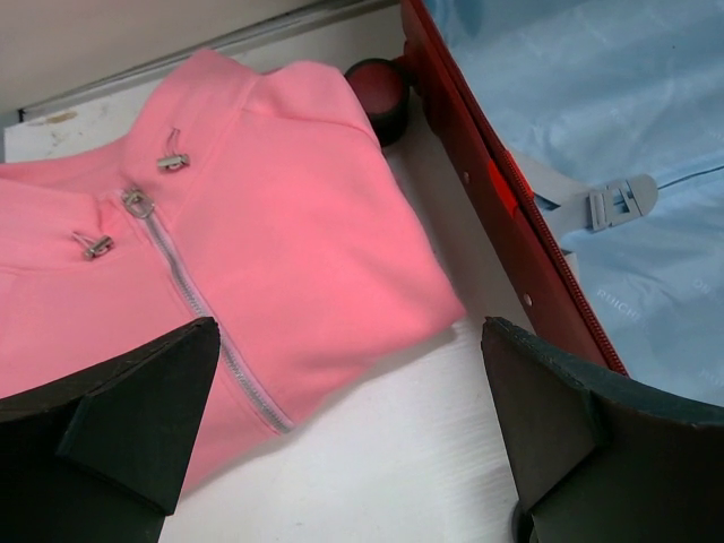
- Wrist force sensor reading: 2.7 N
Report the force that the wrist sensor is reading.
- The wrist sensor is reading a force of 2.7 N.
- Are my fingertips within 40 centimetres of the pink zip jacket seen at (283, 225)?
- Yes.
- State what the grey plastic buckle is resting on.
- The grey plastic buckle is resting on the light blue lining inside the suitcase.
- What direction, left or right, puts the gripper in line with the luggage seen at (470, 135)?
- Right.
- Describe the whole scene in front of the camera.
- A pink garment with a silver zipper and drawcord toggles lies on a white surface, next to an open red suitcase with a light blue lining and a grey strap with a buckle. Two dark gripper fingers reach in from the lower left and lower right.
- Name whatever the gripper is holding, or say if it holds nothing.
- Nothing
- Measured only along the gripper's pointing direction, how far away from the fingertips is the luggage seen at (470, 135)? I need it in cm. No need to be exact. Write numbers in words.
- Fifteen centimetres.
